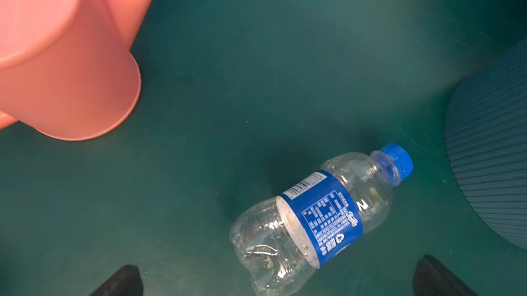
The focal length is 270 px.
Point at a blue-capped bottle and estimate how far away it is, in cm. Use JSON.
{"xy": [288, 235], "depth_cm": 18.3}
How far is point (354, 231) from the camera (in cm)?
19.6
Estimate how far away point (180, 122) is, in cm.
24.5
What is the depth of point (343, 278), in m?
0.235
